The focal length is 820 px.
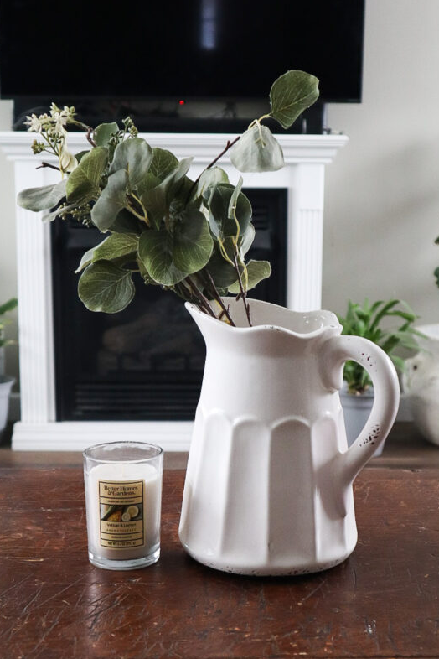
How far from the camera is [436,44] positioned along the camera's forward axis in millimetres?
2946

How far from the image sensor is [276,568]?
0.72 m

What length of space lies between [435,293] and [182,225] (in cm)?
251

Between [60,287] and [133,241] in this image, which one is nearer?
[133,241]

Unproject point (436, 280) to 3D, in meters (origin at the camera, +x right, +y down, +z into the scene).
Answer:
(0.81, -0.18, 3.05)

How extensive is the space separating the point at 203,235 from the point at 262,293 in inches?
80.4

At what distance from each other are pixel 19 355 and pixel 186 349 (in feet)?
2.01

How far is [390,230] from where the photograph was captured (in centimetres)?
305

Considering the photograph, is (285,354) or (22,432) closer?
(285,354)

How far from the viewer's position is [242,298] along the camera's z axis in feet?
2.68

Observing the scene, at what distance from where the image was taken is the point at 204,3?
2.66 meters

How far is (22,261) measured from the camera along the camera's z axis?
8.82ft

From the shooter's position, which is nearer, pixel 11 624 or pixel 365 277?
pixel 11 624

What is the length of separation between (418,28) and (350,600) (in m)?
2.67

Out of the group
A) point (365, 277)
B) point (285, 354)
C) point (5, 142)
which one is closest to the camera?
point (285, 354)

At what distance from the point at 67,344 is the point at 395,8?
1.66 metres

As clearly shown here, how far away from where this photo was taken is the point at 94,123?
2781 mm

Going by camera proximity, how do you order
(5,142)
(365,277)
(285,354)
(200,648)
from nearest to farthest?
(200,648), (285,354), (5,142), (365,277)

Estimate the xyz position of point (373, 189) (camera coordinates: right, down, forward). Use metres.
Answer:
(0.57, -0.52, 3.02)

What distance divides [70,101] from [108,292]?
2163 millimetres

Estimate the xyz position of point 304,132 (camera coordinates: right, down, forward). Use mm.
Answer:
(281, -649, 2697)

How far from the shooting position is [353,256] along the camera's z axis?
306 cm

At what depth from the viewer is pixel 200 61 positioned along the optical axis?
8.84 ft
